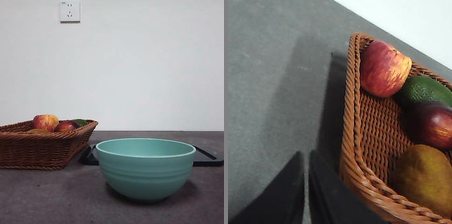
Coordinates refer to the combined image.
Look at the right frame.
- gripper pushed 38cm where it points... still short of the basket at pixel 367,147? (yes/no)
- No.
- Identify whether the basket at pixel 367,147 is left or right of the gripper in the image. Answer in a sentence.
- With respect to the fingers, the basket at pixel 367,147 is located on the right.
